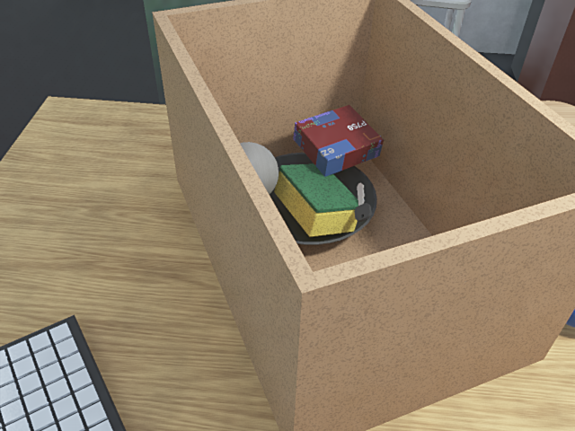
The camera is separated from the box @ (337, 140) by 64.4 centimetres.
Measured from the camera, the key @ (362, 206) is 59.8 centimetres away.
The range from the camera to the sponge @ (316, 199) is 59.5 centimetres.
The distance from the camera to pixel (390, 137) is 69.0 centimetres.
From the lens, pixel (257, 400) is about 50.7 centimetres away.
The estimated depth of pixel (430, 356) from the camera is 44.0 centimetres.
The depth of pixel (544, 93) is 176.8 centimetres.
